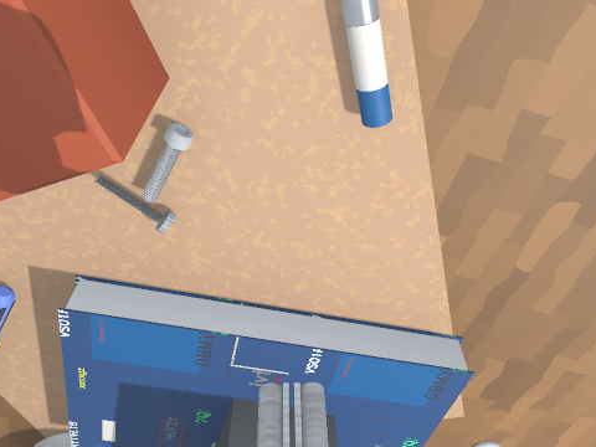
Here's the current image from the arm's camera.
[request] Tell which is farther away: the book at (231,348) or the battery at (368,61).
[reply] The book
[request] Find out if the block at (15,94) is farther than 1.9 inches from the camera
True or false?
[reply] True
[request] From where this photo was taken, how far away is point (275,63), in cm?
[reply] About 16.7 centimetres
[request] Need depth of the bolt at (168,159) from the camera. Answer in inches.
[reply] About 7.1 inches
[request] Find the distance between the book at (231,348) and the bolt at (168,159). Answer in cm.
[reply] About 9.0 centimetres
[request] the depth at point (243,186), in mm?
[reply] About 197 millimetres
